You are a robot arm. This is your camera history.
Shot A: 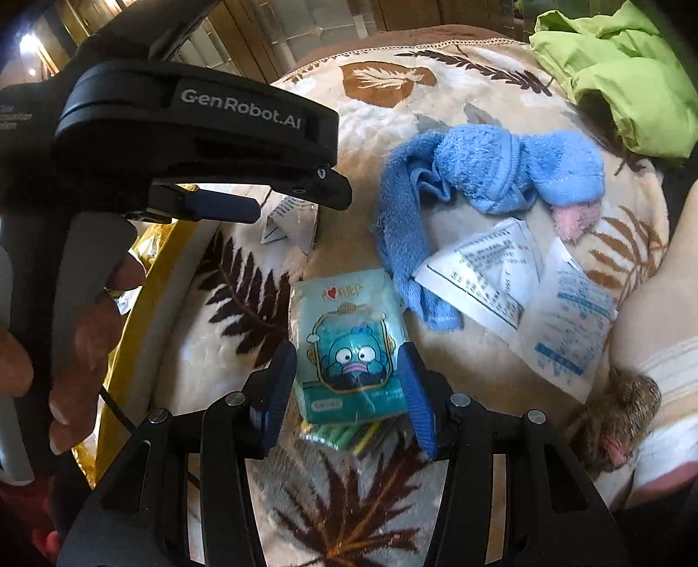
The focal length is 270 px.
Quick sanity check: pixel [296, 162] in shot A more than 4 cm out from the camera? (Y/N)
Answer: Y
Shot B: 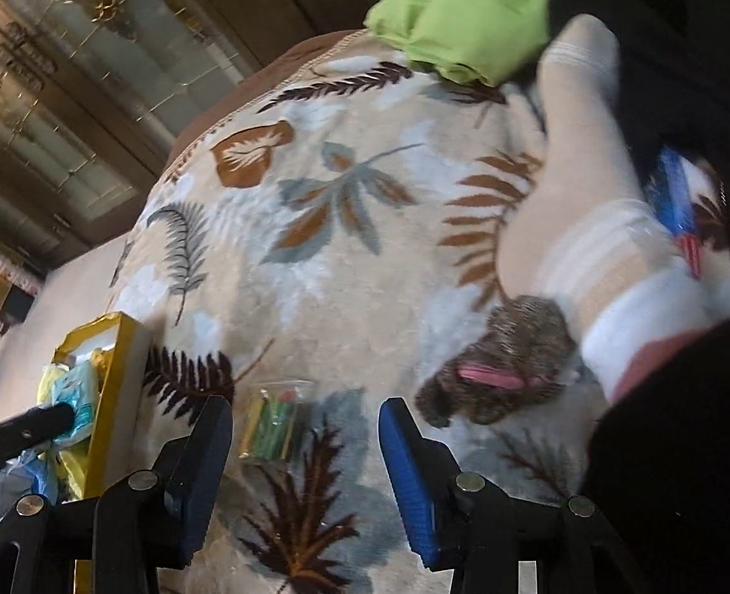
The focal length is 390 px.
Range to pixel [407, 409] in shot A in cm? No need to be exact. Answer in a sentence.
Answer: Looking through the camera, pixel [407, 409] in shot A is about 11 cm away.
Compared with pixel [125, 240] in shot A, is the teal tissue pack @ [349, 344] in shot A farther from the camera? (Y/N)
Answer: Y
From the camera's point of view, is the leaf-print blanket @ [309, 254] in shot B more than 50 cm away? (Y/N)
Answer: N
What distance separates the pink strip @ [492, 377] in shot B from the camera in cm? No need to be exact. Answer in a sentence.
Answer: The pink strip @ [492, 377] in shot B appears at a camera distance of 18 cm.
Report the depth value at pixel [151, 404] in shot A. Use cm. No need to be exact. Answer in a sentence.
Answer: Pixel [151, 404] in shot A has a depth from the camera of 16 cm.
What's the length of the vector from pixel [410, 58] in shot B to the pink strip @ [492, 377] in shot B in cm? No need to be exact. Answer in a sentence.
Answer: The segment joining pixel [410, 58] in shot B and the pink strip @ [492, 377] in shot B has a length of 26 cm.
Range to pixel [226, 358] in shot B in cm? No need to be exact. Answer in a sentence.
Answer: From the look of it, pixel [226, 358] in shot B is 29 cm from the camera.
